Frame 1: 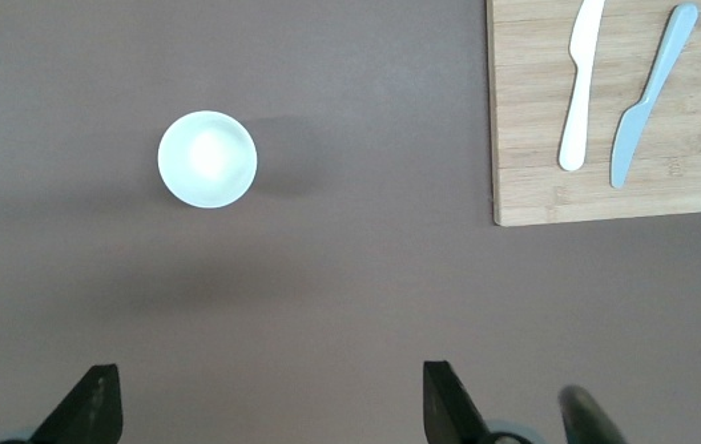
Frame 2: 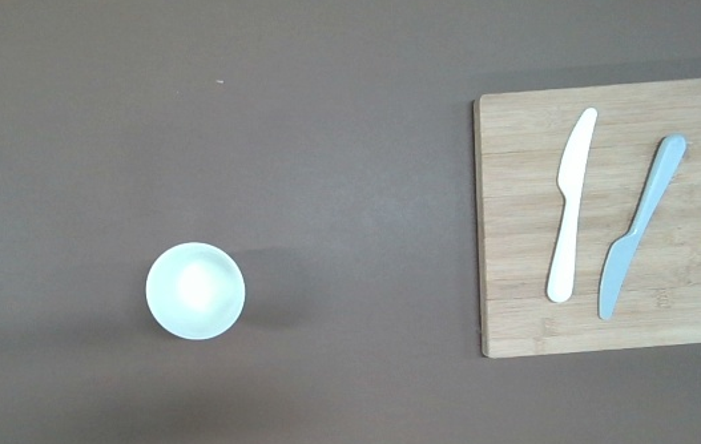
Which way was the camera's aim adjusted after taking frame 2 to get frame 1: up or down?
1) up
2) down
2) down
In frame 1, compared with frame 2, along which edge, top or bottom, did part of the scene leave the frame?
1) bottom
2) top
2) top
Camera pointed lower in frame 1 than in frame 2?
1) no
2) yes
2) yes
